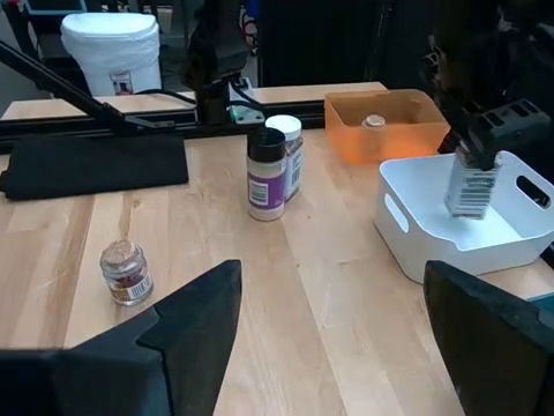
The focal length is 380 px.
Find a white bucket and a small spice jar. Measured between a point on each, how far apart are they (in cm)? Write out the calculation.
White bucket: at (109, 39), depth ≈ 181.0 cm
Small spice jar: at (127, 276), depth ≈ 34.7 cm
Difference in the image plane ≈ 117.4 cm
Depth difference = 181.0 − 34.7 = 146.3 cm
Straight-line distance = √(difference in the image plane² + depth difference²) = √(117.4² + 146.3²) = 187.6 cm
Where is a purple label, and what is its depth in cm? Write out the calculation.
Position in the image: (266, 190)
Edges: (248, 191), (284, 191)
Span in the image = 284 − 248 = 36 px
Real span ≈ 4.4 cm
Depth = focal length × real span ÷ span in the image = 380 × 4.4 ÷ 36 = 46.4 cm
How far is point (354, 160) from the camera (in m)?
0.586
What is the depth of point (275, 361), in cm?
34.1
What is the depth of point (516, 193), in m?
0.479
